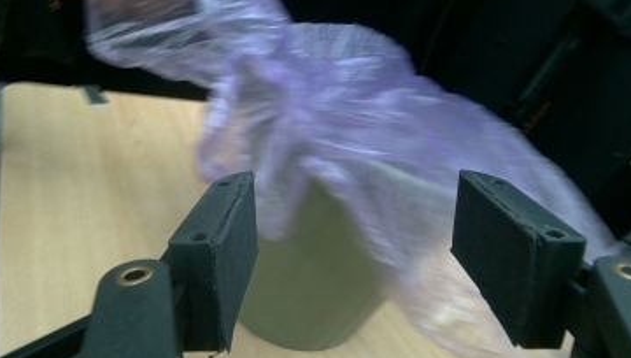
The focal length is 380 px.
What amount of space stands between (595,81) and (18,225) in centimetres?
204.2

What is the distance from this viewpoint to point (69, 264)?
30.3 cm

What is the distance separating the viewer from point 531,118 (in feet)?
6.387

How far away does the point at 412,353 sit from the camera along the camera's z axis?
1.205 ft

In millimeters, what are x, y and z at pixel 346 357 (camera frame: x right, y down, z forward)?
(27, 156, 336)

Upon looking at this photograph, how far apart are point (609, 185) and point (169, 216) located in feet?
5.692

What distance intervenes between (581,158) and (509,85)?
472 mm

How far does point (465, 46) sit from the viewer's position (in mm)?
1601

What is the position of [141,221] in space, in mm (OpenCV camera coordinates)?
(-165, 41, 365)

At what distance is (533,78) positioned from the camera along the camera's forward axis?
185.4 centimetres

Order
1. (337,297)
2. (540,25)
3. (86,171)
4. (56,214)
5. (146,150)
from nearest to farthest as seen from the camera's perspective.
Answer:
(337,297) < (56,214) < (86,171) < (146,150) < (540,25)

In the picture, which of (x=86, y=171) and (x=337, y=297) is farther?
(x=86, y=171)

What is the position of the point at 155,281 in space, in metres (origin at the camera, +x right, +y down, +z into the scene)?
(-0.026, 0.016, 0.062)

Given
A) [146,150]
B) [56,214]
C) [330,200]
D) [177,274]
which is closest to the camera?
[177,274]

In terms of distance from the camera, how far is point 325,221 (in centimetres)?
23.4

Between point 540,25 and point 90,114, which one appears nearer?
point 90,114

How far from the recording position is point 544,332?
73 mm

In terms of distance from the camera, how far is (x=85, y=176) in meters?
0.383

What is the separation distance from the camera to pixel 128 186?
15.55 inches

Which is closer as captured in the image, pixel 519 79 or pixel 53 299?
pixel 53 299

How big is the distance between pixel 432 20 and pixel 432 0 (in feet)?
0.246

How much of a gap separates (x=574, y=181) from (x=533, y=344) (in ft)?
6.191

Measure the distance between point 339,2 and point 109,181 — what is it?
124.7cm
